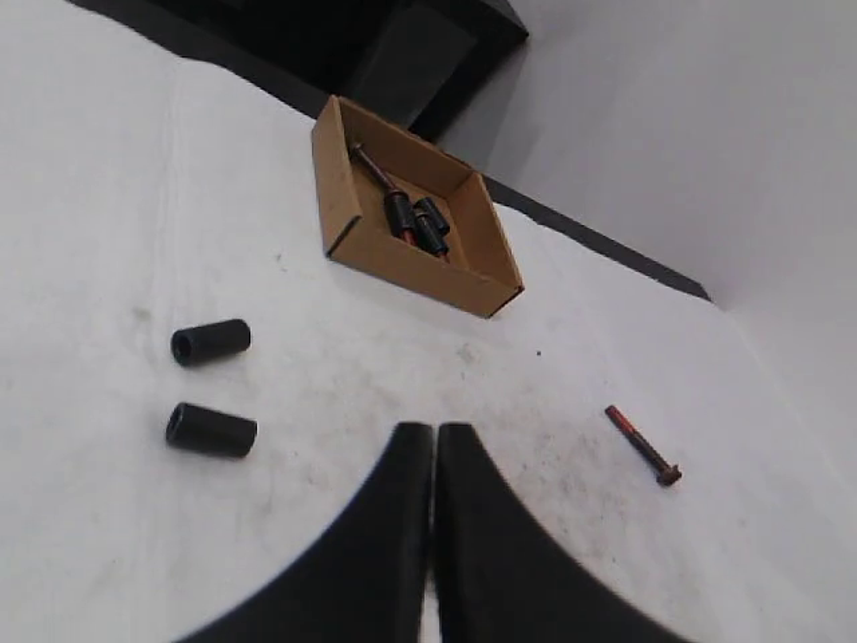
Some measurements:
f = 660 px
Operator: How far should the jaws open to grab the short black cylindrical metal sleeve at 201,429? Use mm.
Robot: 18 millimeters
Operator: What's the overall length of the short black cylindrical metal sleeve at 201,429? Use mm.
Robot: 35 millimeters
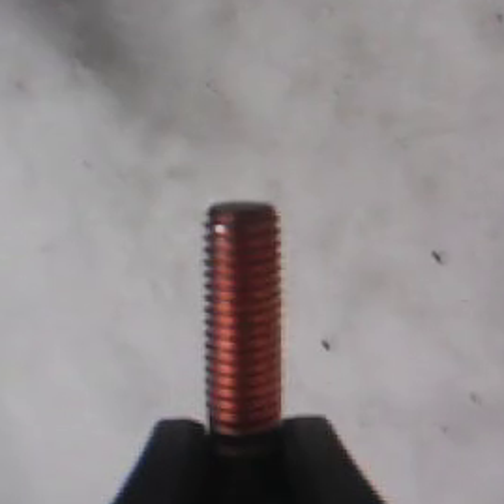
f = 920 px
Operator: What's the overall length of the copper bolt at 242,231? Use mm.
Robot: 27 millimeters
